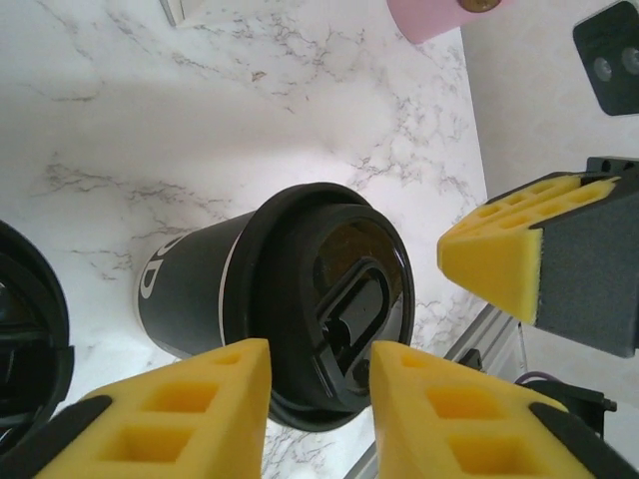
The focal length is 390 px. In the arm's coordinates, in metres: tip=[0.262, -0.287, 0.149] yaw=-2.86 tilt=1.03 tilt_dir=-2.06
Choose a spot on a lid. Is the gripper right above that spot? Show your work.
Lid: at (333, 291)
Going straight down, the gripper lands at: (209, 342)
Error right in the image ≈ 0.020 m
Error up in the image ≈ 0.016 m
Image right, in the arm's axes = (cos(yaw), sin(yaw)) = (cos(-2.86), sin(-2.86)) = (-0.961, -0.278)
Image up, in the arm's axes = (-sin(yaw), cos(yaw)) = (0.278, -0.961)
Move = error right × image right + error up × image up = 0.020 × (-0.961, -0.278) + 0.016 × (0.278, -0.961) = (-0.015, -0.021) m
New position = tip + move = (0.262, -0.287) + (-0.015, -0.021) = (0.247, -0.308) m
Distance to move = √((-0.015)² + (-0.021)²) = 0.026 m
Lined up (within 0.02 m)? 0.026 ≥ 0.02, so no
